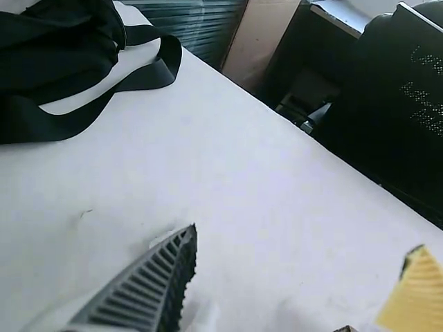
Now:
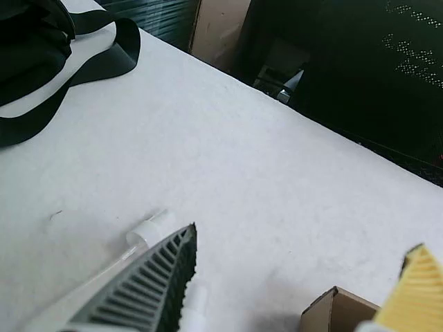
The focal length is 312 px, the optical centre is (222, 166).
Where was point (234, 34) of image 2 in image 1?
[264, 59]
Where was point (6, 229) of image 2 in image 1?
[39, 220]
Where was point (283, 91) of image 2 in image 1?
[306, 122]
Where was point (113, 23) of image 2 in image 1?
[158, 39]
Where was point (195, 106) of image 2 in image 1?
[225, 126]
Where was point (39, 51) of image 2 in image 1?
[90, 56]
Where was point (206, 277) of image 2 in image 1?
[219, 294]
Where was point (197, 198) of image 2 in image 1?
[218, 216]
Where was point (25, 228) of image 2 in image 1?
[57, 222]
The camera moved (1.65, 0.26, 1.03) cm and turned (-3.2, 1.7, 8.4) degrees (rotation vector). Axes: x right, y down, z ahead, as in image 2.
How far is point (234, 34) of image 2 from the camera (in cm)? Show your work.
Match in image 1: (264, 59)
Lens distortion: small
With the camera's turn undone = (264, 59) rotated by (3.2, -1.7, -8.4) degrees = (238, 35)
Disparity in x = 238 - 234 = 4 px, too small to triangulate
Depth ≈ 123.9 cm
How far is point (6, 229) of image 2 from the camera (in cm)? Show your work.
Match in image 1: (39, 220)
Lens distortion: small
With the camera's turn undone = (39, 220) rotated by (3.2, -1.7, -8.4) degrees = (37, 230)
Disparity in x = 37 - 6 = 31 px
Pixels from centre = 37 - 222 = -185 px
Depth = (focal length * move right - pixels from centre * move ahead) / disparity = (312 * 1.65 - (-185) * 1.03) / 31 = (514.8 - (-190.55)) / 31 = 705.35 / 31 = 22.8 cm
